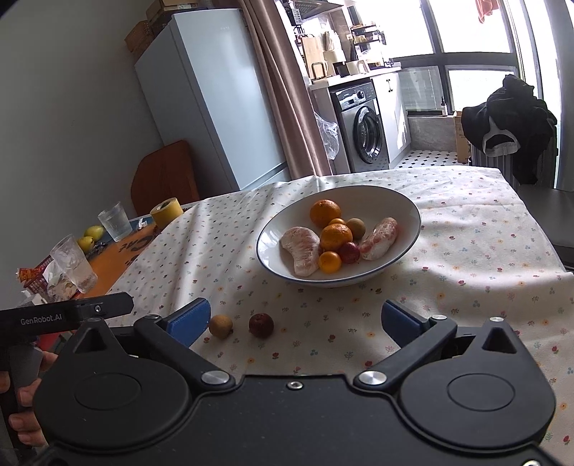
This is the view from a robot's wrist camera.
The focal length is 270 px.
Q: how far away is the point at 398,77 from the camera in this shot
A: 219 centimetres
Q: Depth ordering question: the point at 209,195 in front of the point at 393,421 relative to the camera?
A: no
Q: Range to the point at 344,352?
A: 22 centimetres
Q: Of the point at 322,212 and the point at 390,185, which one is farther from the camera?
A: the point at 390,185
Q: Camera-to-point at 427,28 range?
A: 172 centimetres
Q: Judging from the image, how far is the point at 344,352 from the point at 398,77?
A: 279 centimetres
